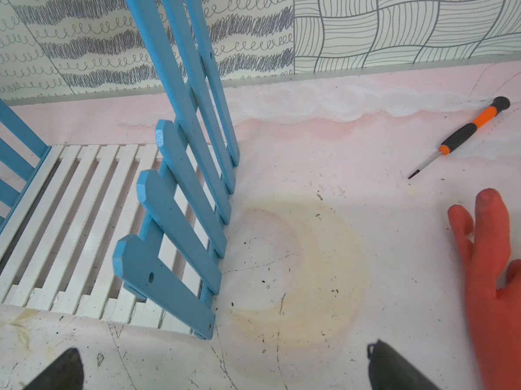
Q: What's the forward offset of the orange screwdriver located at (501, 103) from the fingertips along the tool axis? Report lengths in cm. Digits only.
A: 26.7
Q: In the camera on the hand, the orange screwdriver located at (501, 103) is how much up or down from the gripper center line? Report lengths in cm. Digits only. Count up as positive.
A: 2.9
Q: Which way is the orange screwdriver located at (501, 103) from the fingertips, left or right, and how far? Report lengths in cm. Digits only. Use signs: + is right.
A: 30.2
